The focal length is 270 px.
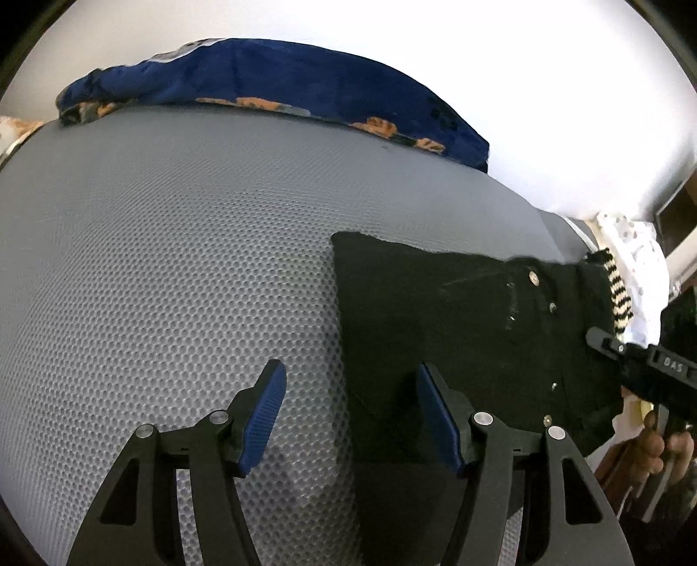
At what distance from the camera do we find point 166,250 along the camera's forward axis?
6.72 inches

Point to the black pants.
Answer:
(436, 305)

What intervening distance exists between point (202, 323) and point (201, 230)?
80 mm

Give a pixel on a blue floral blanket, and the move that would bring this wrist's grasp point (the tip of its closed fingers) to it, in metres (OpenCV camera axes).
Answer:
[279, 74], offset (-0.094, -0.330, 0.135)

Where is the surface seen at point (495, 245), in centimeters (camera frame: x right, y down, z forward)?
(20.8, -6.8, 34.0)

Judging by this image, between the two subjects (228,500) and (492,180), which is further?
(492,180)

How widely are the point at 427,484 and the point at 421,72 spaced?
559 mm

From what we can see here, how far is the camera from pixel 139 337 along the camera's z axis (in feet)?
0.442

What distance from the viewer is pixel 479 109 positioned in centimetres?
40.6

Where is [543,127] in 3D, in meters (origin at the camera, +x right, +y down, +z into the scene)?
(0.456, -0.389, 0.417)

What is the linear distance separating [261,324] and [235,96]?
328 millimetres

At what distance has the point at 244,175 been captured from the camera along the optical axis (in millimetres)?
237

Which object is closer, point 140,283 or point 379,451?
point 379,451

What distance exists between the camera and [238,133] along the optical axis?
273 mm

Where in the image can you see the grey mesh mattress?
(174,261)

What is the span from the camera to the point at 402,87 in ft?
1.054

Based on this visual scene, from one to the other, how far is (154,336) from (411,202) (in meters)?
0.298

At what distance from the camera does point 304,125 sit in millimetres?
330

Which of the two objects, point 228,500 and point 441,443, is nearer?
point 228,500

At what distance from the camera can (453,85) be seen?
0.366 m
